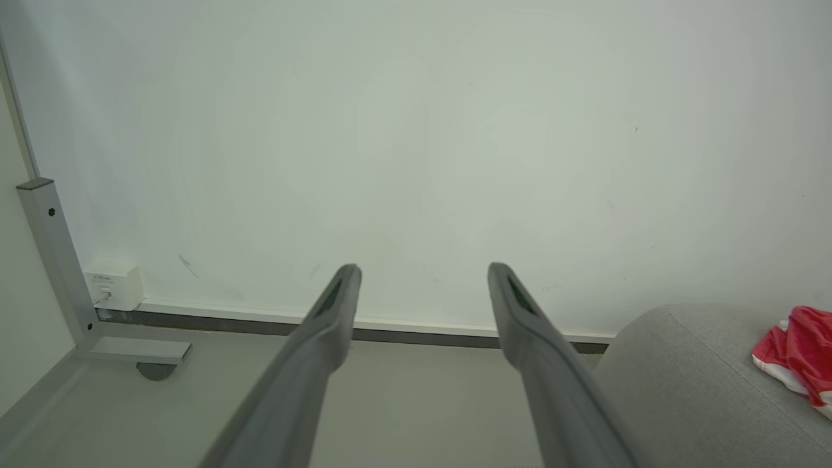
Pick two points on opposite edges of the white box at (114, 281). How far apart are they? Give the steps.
Actual span ~ 10.7 cm
Endpoints: (108, 260), (122, 310)
Span in pixels = sqrt((122 - 108)**2 + (310 - 260)**2) = 52 px
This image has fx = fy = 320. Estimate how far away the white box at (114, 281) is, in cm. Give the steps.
Distance = focal length * actual span / span in pixels = 320 * 10.7 / 52 = 65.8 cm
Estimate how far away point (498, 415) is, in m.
0.685
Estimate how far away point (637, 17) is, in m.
0.533
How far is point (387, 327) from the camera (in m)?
0.787
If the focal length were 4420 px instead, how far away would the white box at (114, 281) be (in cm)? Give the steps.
Distance = focal length * actual span / span in pixels = 4420 * 10.7 / 52 = 909.5 cm
